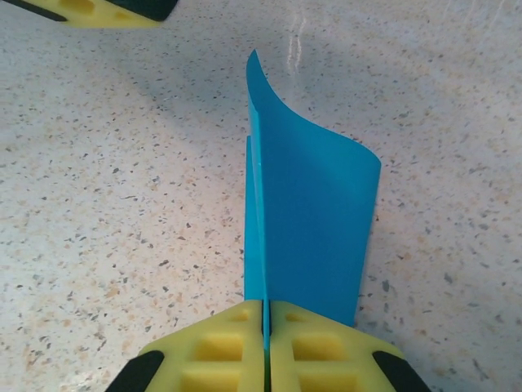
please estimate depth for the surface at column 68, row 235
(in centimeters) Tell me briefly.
15.8 cm.
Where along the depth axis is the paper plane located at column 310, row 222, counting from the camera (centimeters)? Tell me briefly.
Close to 15.1 cm.
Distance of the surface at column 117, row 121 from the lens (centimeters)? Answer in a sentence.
The surface at column 117, row 121 sits about 21.6 cm away.
